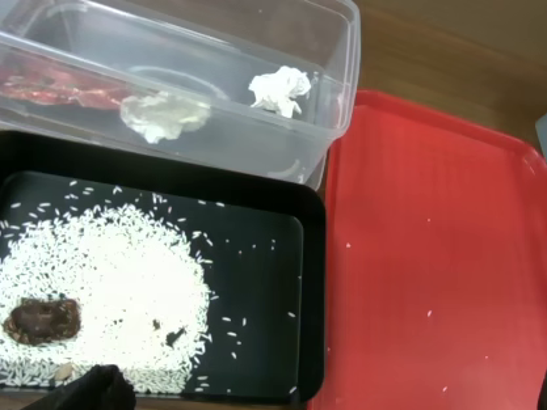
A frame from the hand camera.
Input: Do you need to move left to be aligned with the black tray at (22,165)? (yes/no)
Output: yes
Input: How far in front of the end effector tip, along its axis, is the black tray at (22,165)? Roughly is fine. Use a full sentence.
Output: The forward offset of the black tray at (22,165) from the gripper's fingertips along the gripper's axis is 26 centimetres.
